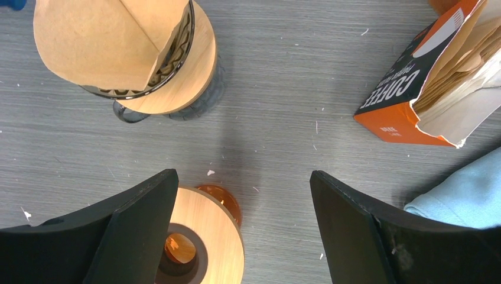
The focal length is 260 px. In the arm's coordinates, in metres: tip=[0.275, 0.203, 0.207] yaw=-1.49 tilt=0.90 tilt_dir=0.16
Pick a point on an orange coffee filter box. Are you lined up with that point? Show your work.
Orange coffee filter box: at (435, 96)
Going straight down, the gripper lands at: (258, 162)
Error right in the image ≈ 0.172 m
Error up in the image ≈ 0.067 m
Image right, in the arm's axes = (cos(yaw), sin(yaw)) = (cos(-1.49), sin(-1.49)) = (0.081, -0.997)
Image up, in the arm's axes = (-sin(yaw), cos(yaw)) = (0.997, 0.081)
Move = error right × image right + error up × image up = 0.172 × (0.081, -0.997) + 0.067 × (0.997, 0.081) = (0.081, -0.166) m
New position = tip + move = (0.275, 0.203) + (0.081, -0.166) = (0.356, 0.037) m
Distance to move = √(0.081² + (-0.166)²) = 0.185 m
Lined up (within 0.02 m)? 0.185 ≥ 0.02, so no
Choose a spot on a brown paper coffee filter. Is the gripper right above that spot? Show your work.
Brown paper coffee filter: at (103, 39)
Going straight down, the gripper lands at: (258, 162)
Error right in the image ≈ -0.119 m
Error up in the image ≈ 0.104 m
Image right, in the arm's axes = (cos(yaw), sin(yaw)) = (cos(-1.49), sin(-1.49)) = (0.081, -0.997)
Image up, in the arm's axes = (-sin(yaw), cos(yaw)) = (0.997, 0.081)
Move = error right × image right + error up × image up = -0.119 × (0.081, -0.997) + 0.104 × (0.997, 0.081) = (0.094, 0.127) m
New position = tip + move = (0.275, 0.203) + (0.094, 0.127) = (0.369, 0.330) m
Distance to move = √(0.094² + 0.127²) = 0.158 m
Lined up (within 0.02 m)? 0.158 ≥ 0.02, so no
